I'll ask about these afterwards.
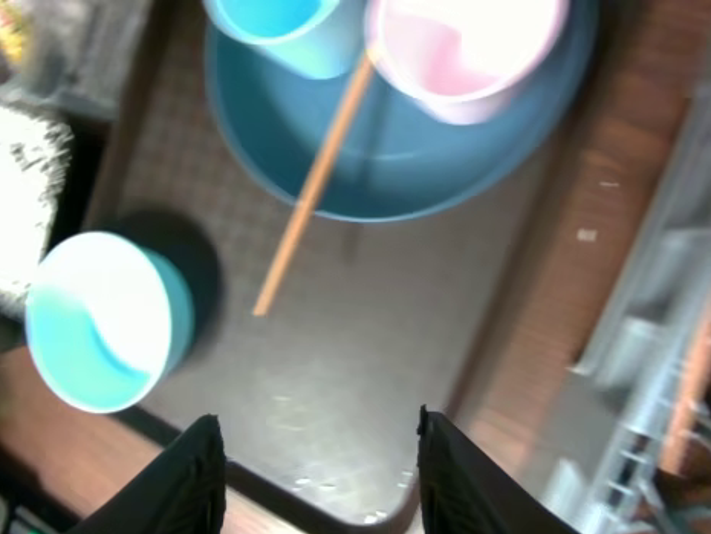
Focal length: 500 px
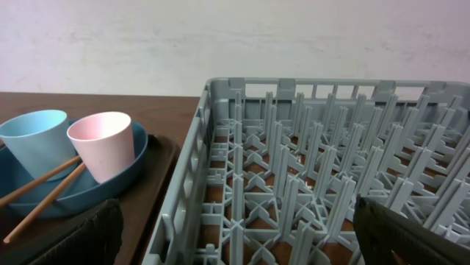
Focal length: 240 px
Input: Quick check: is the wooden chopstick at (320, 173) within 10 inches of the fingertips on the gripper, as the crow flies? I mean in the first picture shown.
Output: Yep.
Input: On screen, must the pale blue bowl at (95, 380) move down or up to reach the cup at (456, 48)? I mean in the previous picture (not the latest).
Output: up
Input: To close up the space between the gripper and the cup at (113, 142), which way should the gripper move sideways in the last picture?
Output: left
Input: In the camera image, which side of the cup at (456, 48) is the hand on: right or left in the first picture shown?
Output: left
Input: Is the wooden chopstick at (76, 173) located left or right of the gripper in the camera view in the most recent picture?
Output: left
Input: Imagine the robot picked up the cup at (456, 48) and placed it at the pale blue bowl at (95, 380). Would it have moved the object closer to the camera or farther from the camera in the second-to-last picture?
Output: farther
